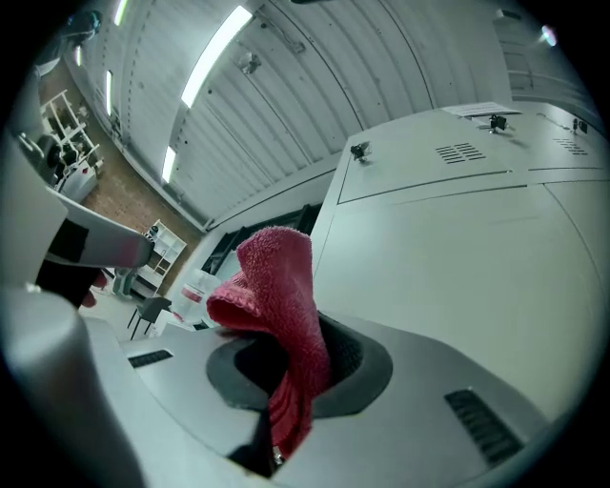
Estimate the camera's range to the red cloth at (282, 324). [centimeters]
6 cm
From the camera's point of view, is pixel (284, 309) or pixel (218, 280) farther away?
pixel (218, 280)
I'd like the distance from the camera to pixel (186, 164). [centimeters]
216 cm
What's the camera's distance to pixel (214, 169) in centimeters?
211 cm
What's the depth of pixel (223, 220) in this frame in centimeters?
307 cm
distance camera pixel (193, 161)
[centimeters]
206 cm
Camera-to-pixel (315, 110) range in centimeters?
113 cm
For the log: distance between pixel (214, 169) and the red cloth at (282, 324) in centimeters?
287 cm
